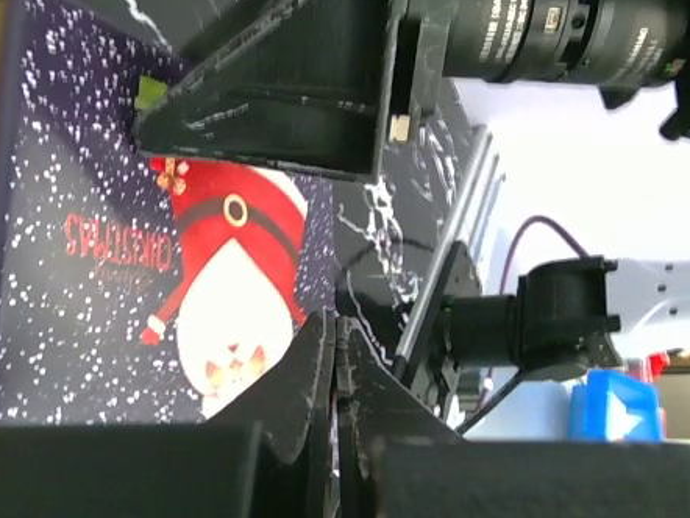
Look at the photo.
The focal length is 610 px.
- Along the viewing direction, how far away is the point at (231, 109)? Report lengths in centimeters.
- About 19.2 centimetres
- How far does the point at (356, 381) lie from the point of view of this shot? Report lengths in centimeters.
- About 9.9 centimetres
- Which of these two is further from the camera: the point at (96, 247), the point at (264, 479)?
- The point at (96, 247)
